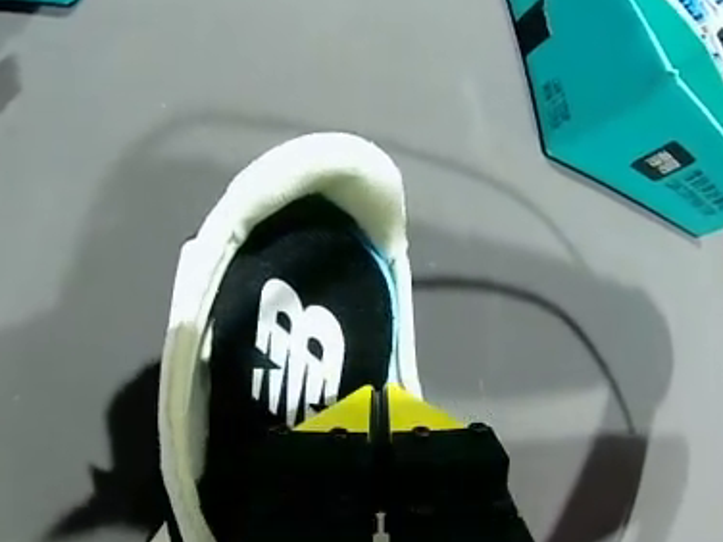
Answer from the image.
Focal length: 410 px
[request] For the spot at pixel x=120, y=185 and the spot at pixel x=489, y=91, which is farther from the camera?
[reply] spot at pixel x=489, y=91
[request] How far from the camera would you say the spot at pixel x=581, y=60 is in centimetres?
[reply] 27.9
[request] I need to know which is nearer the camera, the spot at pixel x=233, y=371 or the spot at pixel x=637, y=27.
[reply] spot at pixel x=233, y=371
